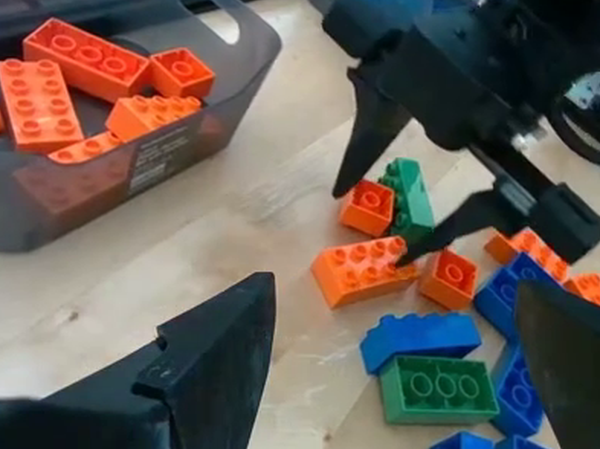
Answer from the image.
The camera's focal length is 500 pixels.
Operator: Gripper pointing at the blue block at (412, 335) with under 5 centimetres of offset from its axis? True or false?
Robot: False.
Operator: Work out how the tool tip must move in its own frame to touch the green block at (435, 388). Measure in centimeters.
Robot: I'd say 3.7 centimetres to the right, 13.0 centimetres down and 13.2 centimetres forward.
Operator: With 7 centimetres more along my pointing direction, would I still be short of the blue block at (412, 335)? True or false?
Robot: True.
Operator: Please report the left/right offset of the orange brick at (358, 275) from the gripper. Measure in centimeters.
Robot: Estimate: 0.6 centimetres to the left.
Operator: Find the distance between the orange brick at (358, 275) and the camera. Measure in centimeters.
Robot: The orange brick at (358, 275) sits about 30.5 centimetres away.
